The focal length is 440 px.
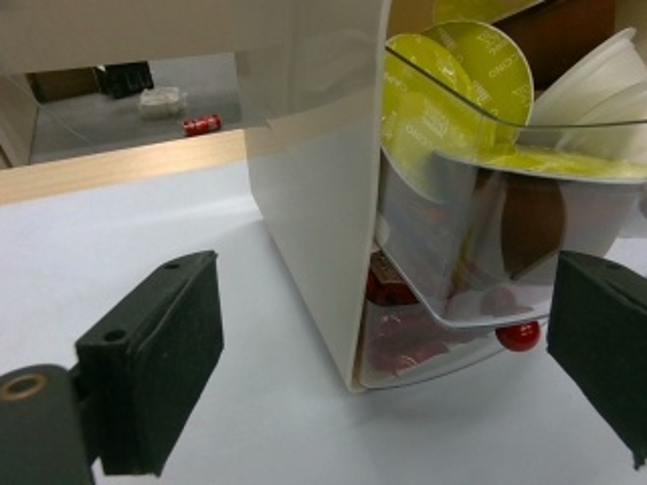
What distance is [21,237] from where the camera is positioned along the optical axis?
0.296 meters

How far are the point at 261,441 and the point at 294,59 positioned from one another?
0.158 metres

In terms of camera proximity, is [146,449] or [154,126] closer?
[146,449]

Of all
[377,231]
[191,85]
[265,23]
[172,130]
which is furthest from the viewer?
[191,85]

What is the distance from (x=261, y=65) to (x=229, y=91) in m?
1.994

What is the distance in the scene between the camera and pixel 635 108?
0.116 m

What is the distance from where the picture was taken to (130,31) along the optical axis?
4.519 ft

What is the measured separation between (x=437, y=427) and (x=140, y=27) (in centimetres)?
152.3

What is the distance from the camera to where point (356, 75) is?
108 millimetres

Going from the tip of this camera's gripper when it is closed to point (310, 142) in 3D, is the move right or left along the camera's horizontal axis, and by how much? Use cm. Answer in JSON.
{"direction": "left", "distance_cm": 2.1}

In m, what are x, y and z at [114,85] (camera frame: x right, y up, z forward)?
(-0.924, 0.695, 1.996)

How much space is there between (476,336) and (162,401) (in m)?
0.155

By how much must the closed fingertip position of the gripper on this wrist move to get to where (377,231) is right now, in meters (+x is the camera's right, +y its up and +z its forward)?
(0.000, 0.011, 0.024)

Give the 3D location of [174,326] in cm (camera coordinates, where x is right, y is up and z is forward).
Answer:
(-2.6, -1.5, 7.8)

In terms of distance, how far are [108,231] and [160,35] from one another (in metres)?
1.335

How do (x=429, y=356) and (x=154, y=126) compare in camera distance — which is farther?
(x=154, y=126)

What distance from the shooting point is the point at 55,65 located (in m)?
1.373

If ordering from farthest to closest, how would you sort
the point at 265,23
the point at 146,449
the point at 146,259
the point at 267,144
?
the point at 146,259, the point at 267,144, the point at 265,23, the point at 146,449

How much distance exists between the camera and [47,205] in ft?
1.056

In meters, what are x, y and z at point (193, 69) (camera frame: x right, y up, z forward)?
(-0.648, 0.864, 2.230)

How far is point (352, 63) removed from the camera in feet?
0.356

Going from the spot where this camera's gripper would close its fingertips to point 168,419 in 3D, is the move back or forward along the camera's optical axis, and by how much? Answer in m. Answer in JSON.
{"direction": "back", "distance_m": 0.037}

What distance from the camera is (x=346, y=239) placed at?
5.83 inches

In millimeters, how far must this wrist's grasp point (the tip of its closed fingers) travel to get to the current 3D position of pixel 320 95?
60

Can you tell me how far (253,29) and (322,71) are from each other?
0.078 metres

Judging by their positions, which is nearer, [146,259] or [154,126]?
[146,259]

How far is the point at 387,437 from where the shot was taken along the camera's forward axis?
19.7 cm
